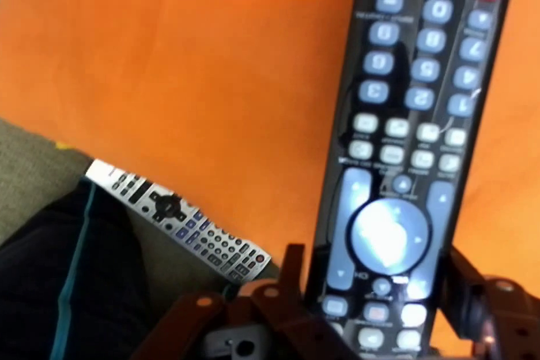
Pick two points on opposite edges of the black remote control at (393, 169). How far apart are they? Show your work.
Actual size: about 4.5 cm
Edge pixels: (328, 155), (465, 185)
Apparent size = sqrt((465 - 328)^2 + (185 - 155)^2) = 140 px
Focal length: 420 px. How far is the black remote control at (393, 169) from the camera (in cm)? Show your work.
Depth = focal length * actual size / apparent size = 420 * 4.5 / 140 = 13.5 cm
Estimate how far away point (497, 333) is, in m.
0.096
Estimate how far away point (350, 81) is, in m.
0.128
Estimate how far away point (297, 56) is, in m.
0.168
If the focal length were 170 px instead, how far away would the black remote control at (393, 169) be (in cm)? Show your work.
Depth = focal length * actual size / apparent size = 170 * 4.5 / 140 = 5.5 cm
